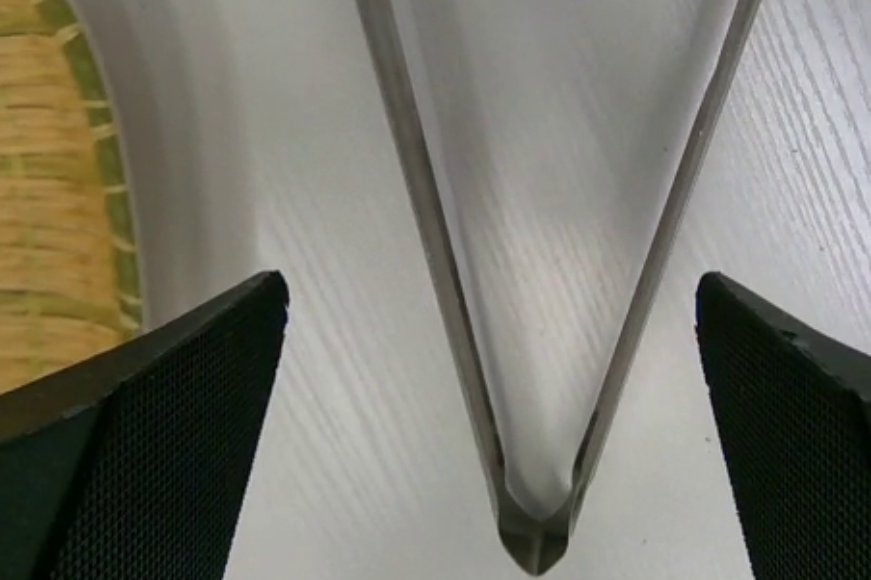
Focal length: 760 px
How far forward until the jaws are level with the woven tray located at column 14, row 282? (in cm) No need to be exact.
5 centimetres
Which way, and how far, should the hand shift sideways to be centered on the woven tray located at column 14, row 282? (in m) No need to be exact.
left by 0.16 metres
